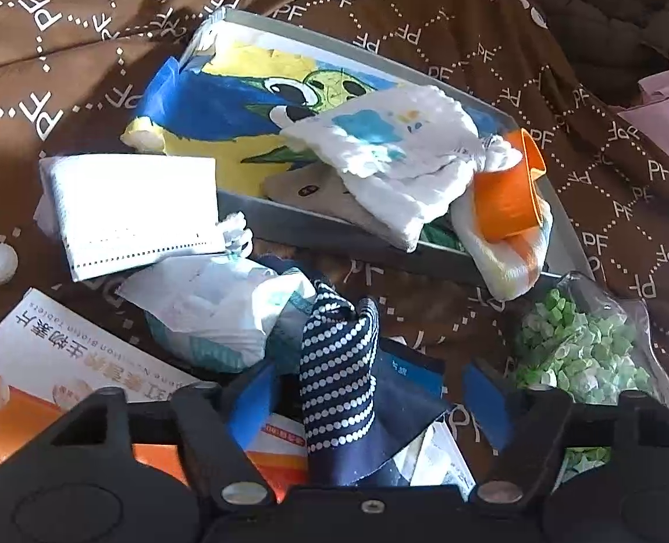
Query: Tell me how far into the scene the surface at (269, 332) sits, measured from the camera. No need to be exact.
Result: 6 inches.
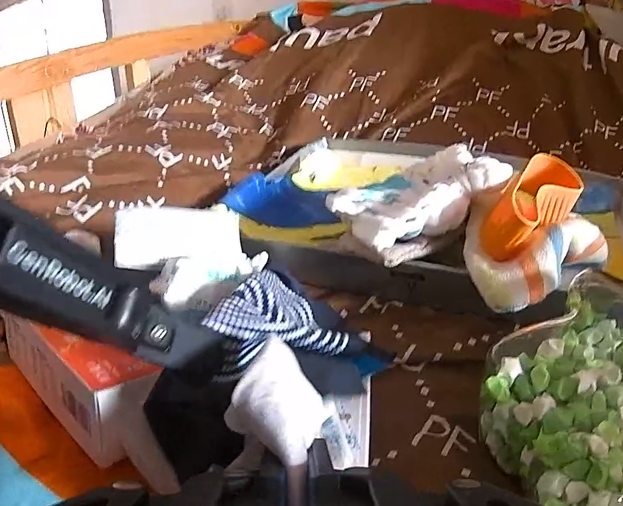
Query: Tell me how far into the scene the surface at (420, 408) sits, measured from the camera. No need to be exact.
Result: 10 inches.
